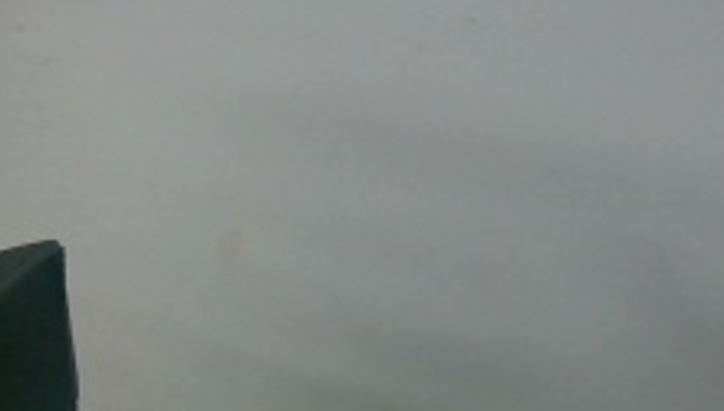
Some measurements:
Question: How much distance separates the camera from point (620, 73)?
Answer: 15.9 centimeters

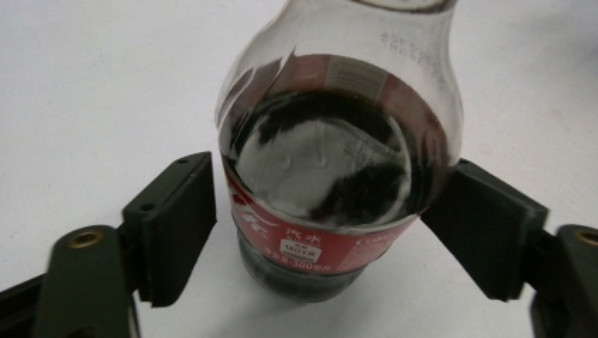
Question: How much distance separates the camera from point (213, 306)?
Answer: 14.6 centimeters

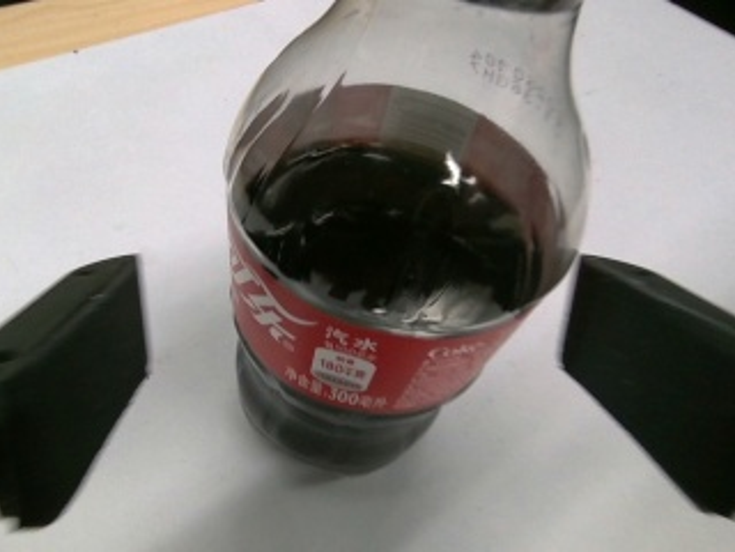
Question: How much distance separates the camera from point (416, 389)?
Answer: 9.1 centimeters

